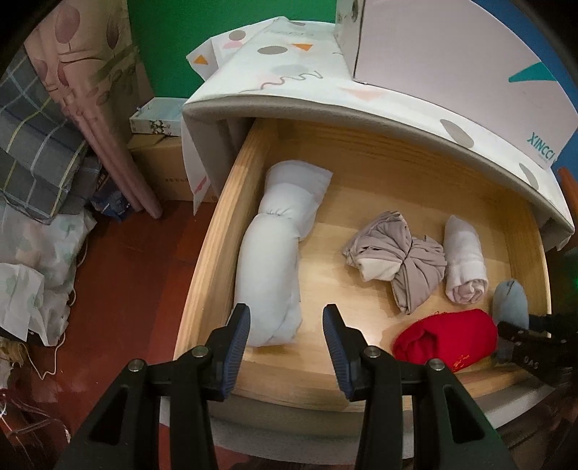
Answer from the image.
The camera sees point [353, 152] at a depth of 0.279 m.
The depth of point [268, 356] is 0.188 m.
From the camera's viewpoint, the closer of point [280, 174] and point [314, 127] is point [280, 174].
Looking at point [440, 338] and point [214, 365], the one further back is point [440, 338].
